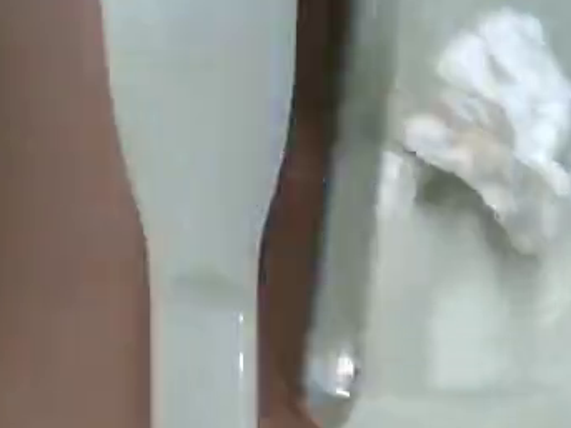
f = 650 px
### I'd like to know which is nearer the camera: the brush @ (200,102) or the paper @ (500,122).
the brush

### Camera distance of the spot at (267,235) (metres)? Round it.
It's roughly 0.19 m from the lens.

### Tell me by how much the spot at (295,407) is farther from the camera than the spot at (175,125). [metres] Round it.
Roughly 0.12 m farther from the camera.

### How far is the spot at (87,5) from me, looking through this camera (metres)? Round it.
It's roughly 0.21 m from the lens.

